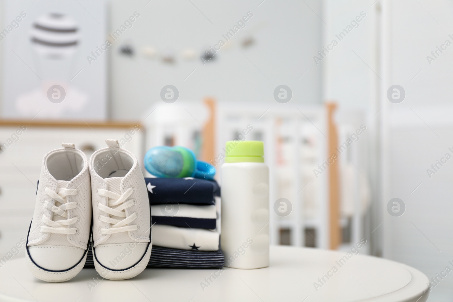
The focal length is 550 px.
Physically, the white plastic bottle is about 12.5 cm in length.
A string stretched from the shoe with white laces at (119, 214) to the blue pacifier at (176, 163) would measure 10.5 cm.
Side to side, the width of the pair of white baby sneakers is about 10.3 cm.
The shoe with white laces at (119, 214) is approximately 5.0 cm in width.
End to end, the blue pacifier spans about 7.4 cm.
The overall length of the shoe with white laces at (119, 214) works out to 12.4 cm.
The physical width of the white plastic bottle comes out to 4.6 cm.
